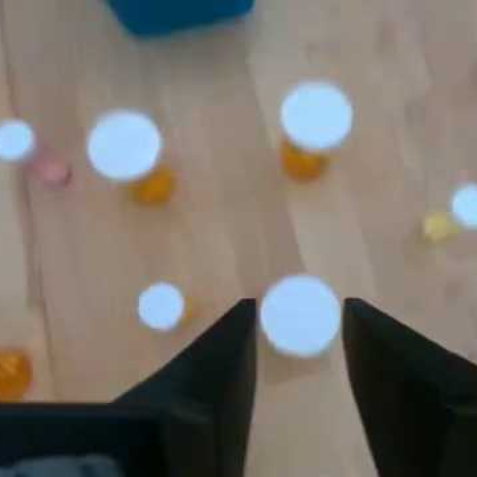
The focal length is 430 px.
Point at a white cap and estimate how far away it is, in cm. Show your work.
Position in the image: (301, 306)
Edge pixels: (300, 276), (300, 357)
Apparent size = 357 − 276 = 81 px
Real size ≈ 4.4 cm
Distance = focal length × real size / apparent size = 430 × 4.4 / 81 = 23.4 cm
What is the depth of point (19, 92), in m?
0.337
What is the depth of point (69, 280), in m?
0.307
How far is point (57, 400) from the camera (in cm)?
29.1
